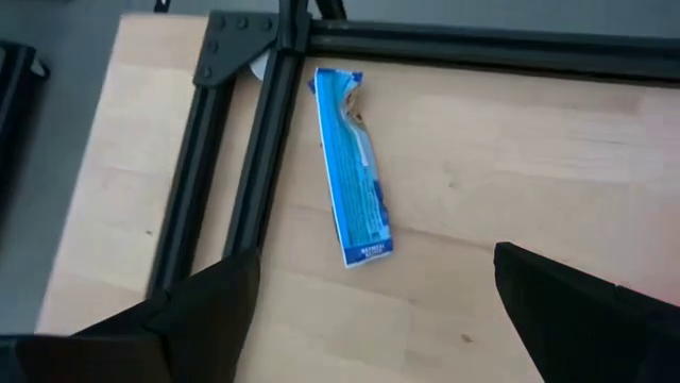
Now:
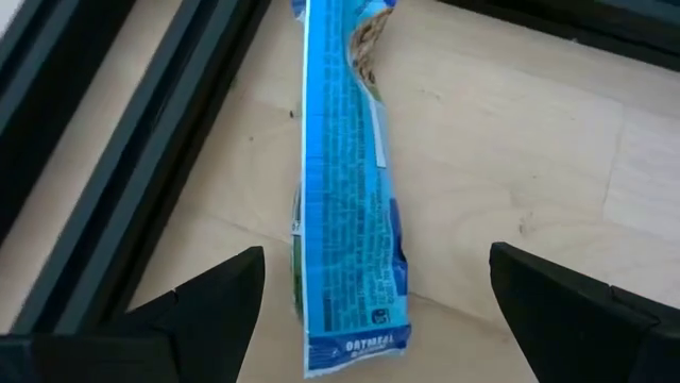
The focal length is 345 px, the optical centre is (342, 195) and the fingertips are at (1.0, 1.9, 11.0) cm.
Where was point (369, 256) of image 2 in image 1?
[366, 209]
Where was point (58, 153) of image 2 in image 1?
[214, 187]
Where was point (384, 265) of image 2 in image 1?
[375, 212]
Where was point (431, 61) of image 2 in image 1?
[394, 102]
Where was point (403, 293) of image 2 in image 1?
[386, 224]
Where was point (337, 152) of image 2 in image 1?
[342, 163]
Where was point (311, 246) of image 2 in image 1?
[338, 207]
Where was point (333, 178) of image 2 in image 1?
[342, 175]
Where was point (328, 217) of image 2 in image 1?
[343, 193]
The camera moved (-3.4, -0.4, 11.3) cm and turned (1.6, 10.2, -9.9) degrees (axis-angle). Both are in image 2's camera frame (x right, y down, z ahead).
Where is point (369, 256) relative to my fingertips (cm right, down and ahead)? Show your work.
Same point in image 1: (366, 209)
Lens distortion: small
With the camera's turn undone = (366, 209) rotated by (-1.6, -10.2, 9.9) degrees = (301, 217)
Parallax in x = 301 − 369 = -68 px
Pixels from centre = 301 − 342 = -41 px
Depth = (focal length × move right − pixels from centre × move ahead) ÷ parallax = (345 × (-3.4) − (-41) × 11.3) ÷ (-68) = (-1173 − (-463.3)) ÷ (-68) = -709.7 ÷ (-68) = 10.4 cm
Right of the camera = (x − centre x) × depth ÷ focal length = (369 − 342) × 10.4 ÷ 345 = 0.8 cm
Down from the camera = (y − centre y) × depth ÷ focal length = (256 − 195) × 10.4 ÷ 345 = 1.8 cm
Offset = (right, down, depth) − fingertips = (0.8, 1.8, 10.4) − (1.0, 1.9, 11.0) = (-0.2, -0.1, -0.6) cm
Between the fingers? yes
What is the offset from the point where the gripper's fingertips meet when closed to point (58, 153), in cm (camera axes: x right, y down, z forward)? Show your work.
Same point in image 1: (214, 187)
Lens distortion: small
With the camera's turn undone = (214, 187) rotated by (-1.6, -10.2, 9.9) degrees = (142, 167)
Parallax in x = 142 − 58 = 84 px
Pixels from centre = 142 − 342 = -200 px
Depth = (focal length × move right − pixels from centre × move ahead) ÷ parallax = (345 × (-3.4) − (-200) × 11.3) ÷ 84 = (-1173 − (-2260)) ÷ 84 = 1087 ÷ 84 = 12.9 cm
Right of the camera ≈ -10.8 cm
Down from the camera ≈ -1.6 cm
Offset = (right, down, depth) − fingertips = (-10.8, -1.6, 12.9) − (1.0, 1.9, 11.0) = (-11.8, -3.5, 1.9) cm
Between the fingers? no
